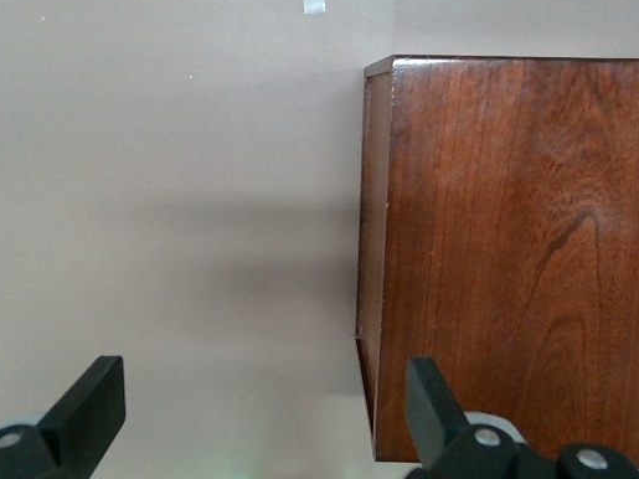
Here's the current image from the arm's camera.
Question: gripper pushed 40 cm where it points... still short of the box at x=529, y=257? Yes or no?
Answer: No

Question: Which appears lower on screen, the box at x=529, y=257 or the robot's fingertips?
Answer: The robot's fingertips

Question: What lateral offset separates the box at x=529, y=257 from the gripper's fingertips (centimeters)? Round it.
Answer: 19 right

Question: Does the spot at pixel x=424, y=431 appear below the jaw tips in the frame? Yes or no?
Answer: Yes

